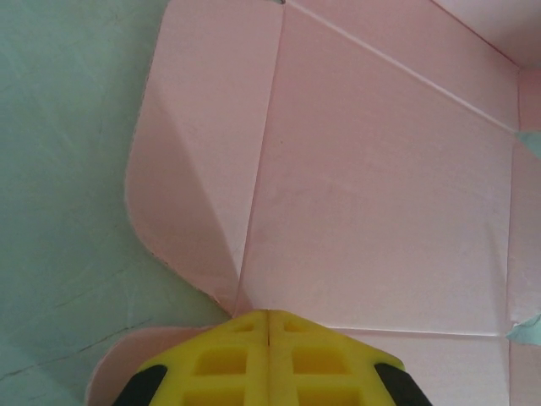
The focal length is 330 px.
Question: Can you tell me which is farther away, the surface at <525, 290> or the surface at <47, 163>?
Answer: the surface at <525, 290>

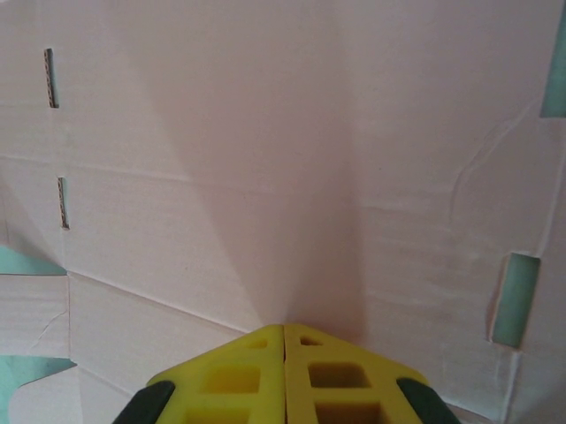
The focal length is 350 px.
Question: Can you tell me which is farther away, the surface at <353, 114> or the surface at <170, 121>?
Answer: the surface at <170, 121>

